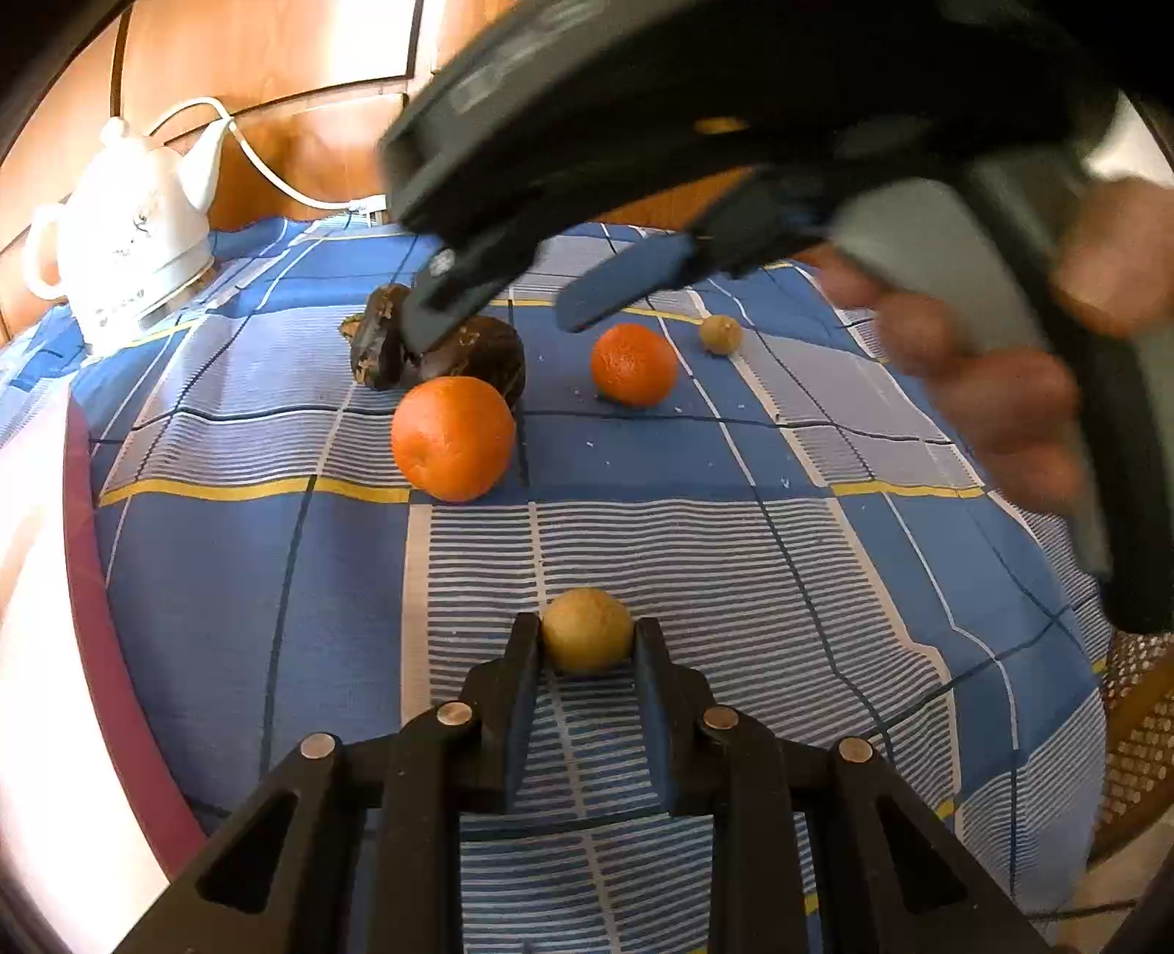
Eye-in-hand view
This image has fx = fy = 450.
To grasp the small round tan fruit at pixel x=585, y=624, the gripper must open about 1 inch.
